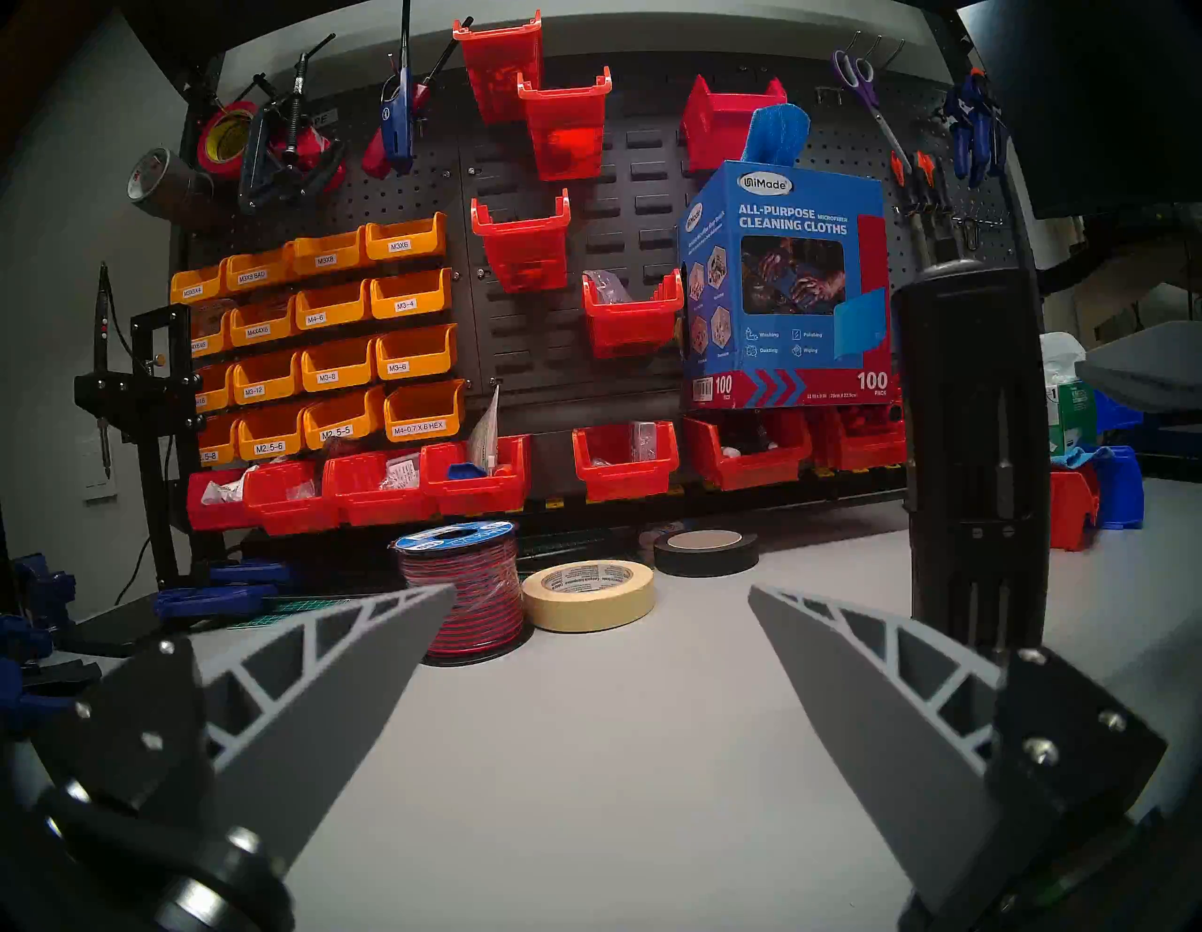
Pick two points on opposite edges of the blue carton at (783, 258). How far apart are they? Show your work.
True span: about 23.4 cm
Edge pixels: (779, 166), (791, 406)
Span in pixels = sqrt((791 - 779)^2 + (406 - 166)^2) = 240 px
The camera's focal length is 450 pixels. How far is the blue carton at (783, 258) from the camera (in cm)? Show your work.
Depth = focal length * true span / span in pixels = 450 * 23.4 / 240 = 43.9 cm
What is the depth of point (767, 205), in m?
0.408
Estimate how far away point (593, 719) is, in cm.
23.8
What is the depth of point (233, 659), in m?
0.062
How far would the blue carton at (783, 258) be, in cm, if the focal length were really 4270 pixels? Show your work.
Depth = focal length * true span / span in pixels = 4270 * 23.4 / 240 = 416.3 cm
